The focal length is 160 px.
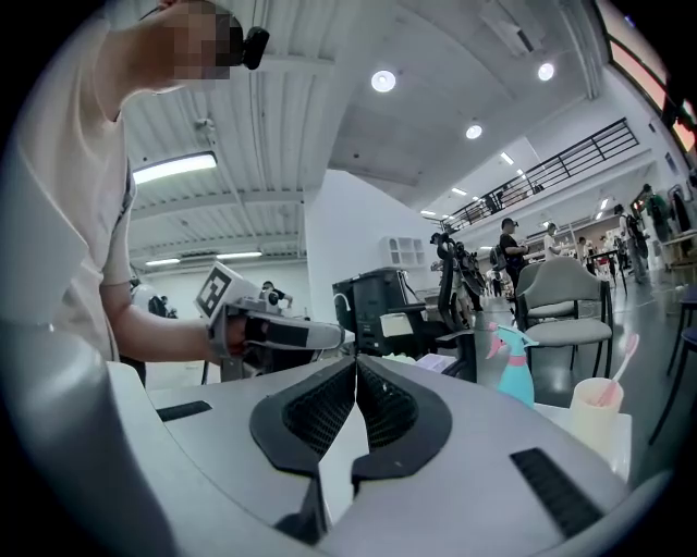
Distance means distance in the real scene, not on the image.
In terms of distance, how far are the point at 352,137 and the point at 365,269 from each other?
4.215 m

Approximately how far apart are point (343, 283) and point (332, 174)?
2544 mm

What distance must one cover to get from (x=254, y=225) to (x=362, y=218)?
2344 mm

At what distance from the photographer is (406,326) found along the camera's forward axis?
3.414 ft

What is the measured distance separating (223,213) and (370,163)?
199.02 inches

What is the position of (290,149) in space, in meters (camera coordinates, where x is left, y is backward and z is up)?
(0.790, -1.619, 1.534)

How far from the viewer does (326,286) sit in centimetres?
195.2

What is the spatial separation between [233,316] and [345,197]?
3.514m

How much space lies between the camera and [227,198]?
2.049 metres

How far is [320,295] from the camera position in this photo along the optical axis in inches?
75.56

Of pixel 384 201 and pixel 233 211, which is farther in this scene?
pixel 384 201

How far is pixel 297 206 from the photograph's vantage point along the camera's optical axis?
2.848 meters

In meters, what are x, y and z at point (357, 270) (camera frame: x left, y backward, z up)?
(-0.036, -2.985, 0.115)

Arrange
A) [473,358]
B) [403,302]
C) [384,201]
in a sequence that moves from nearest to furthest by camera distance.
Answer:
[473,358] → [403,302] → [384,201]

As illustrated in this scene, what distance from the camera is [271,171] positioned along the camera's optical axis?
189.4cm

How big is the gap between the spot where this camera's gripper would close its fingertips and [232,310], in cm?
13.2

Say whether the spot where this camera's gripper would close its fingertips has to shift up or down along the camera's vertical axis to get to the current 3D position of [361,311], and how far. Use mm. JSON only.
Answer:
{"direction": "down", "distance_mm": 355}

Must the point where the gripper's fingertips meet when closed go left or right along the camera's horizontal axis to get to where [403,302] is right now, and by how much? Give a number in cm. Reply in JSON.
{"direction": "right", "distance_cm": 52.2}

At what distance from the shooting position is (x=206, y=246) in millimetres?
3226

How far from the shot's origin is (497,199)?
4394 millimetres

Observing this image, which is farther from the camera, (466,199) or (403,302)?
(466,199)

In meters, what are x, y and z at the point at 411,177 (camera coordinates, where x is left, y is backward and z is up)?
(-2.331, -6.163, 4.178)

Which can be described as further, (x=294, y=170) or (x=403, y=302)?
(x=294, y=170)

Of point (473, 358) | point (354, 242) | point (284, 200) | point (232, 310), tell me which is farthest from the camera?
point (354, 242)

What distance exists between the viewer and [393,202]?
3718 mm

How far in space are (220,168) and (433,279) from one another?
4142mm

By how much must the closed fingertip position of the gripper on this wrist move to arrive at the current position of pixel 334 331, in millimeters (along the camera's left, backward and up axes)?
(14, -54, -2)
